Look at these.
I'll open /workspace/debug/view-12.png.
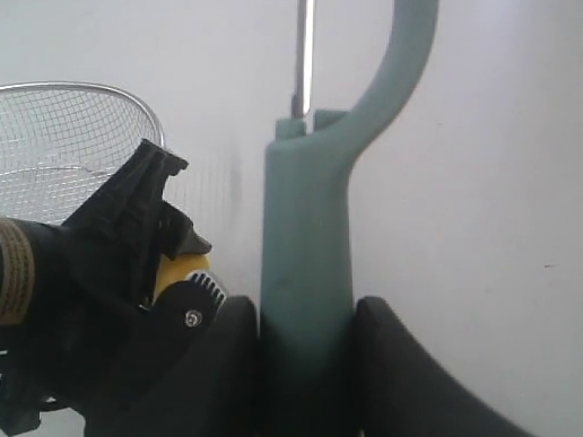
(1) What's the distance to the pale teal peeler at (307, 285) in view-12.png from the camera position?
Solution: 10.3 centimeters
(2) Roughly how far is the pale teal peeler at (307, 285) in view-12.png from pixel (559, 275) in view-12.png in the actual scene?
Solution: 32.3 centimeters
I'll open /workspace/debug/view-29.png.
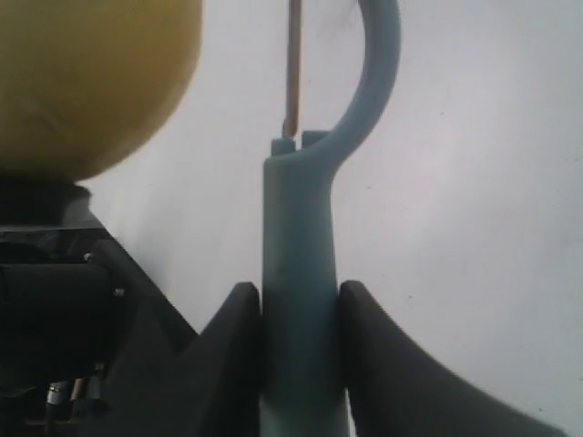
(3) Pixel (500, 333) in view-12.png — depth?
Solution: 35.8 centimeters
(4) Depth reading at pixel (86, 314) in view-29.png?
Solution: 38.2 centimeters
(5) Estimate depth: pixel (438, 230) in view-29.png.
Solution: 21.0 centimeters
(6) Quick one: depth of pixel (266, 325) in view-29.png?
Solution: 10.7 centimeters
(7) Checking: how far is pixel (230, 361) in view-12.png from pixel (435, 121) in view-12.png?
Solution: 41.3 centimeters
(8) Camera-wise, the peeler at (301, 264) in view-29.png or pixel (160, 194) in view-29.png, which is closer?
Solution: the peeler at (301, 264) in view-29.png
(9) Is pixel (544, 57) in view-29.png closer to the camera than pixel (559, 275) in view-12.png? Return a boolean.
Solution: true
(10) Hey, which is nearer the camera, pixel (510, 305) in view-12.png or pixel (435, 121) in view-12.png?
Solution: pixel (510, 305) in view-12.png
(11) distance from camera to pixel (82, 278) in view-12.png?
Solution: 23.7 centimeters
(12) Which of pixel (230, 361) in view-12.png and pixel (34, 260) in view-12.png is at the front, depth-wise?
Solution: pixel (230, 361) in view-12.png
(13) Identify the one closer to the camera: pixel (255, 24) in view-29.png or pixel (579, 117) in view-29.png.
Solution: pixel (579, 117) in view-29.png
